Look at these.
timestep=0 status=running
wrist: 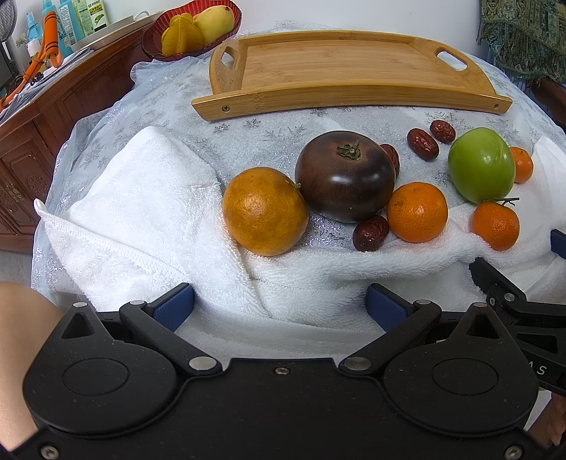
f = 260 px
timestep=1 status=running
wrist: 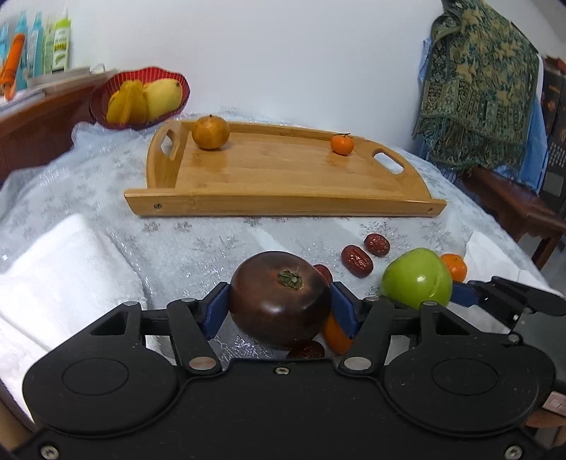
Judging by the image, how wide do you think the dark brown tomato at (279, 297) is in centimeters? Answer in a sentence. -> A grasp on the dark brown tomato at (279, 297) requires a jaw opening of about 5.6 centimeters.
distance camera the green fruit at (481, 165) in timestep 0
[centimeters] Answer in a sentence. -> Measured from the camera, the green fruit at (481, 165) in timestep 0 is 13.9 centimeters away.
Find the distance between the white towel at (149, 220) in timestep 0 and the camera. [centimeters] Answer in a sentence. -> The white towel at (149, 220) in timestep 0 sits 15.9 centimeters from the camera.
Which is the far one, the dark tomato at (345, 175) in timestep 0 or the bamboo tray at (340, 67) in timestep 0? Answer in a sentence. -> Comparing the bamboo tray at (340, 67) in timestep 0 and the dark tomato at (345, 175) in timestep 0, the more distant object is the bamboo tray.
